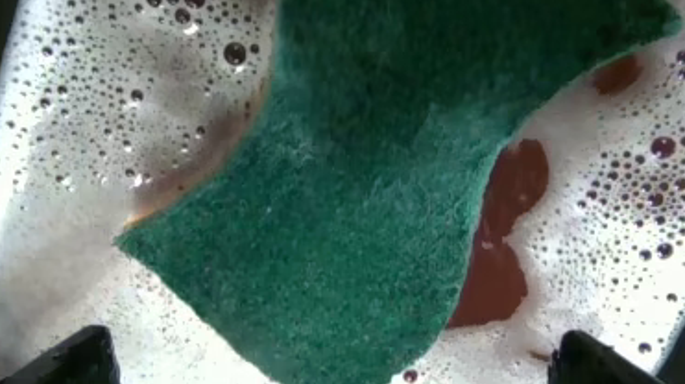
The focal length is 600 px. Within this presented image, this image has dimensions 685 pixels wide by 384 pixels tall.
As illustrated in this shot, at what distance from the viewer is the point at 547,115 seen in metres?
0.140

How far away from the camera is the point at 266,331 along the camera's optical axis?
13.0cm

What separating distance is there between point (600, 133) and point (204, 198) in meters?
0.092

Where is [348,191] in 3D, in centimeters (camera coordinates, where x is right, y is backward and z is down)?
(0.1, -12.3, 0.0)

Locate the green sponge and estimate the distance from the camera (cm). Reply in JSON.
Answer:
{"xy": [423, 93], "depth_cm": 11.7}

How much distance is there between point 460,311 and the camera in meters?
0.155

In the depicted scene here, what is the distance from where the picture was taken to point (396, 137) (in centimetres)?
12.0

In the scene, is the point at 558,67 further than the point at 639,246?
No

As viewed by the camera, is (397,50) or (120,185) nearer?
(397,50)

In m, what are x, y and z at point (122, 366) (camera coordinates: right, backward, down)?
(-0.057, -0.158, 0.045)

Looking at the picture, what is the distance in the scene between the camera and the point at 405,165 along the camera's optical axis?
0.122m

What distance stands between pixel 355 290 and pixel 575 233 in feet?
0.192

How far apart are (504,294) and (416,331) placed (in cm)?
3.1

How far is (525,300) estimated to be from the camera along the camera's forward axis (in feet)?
0.505

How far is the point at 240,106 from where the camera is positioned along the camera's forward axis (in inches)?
5.40

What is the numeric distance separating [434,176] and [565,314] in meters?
0.060

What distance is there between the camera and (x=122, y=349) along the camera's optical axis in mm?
156
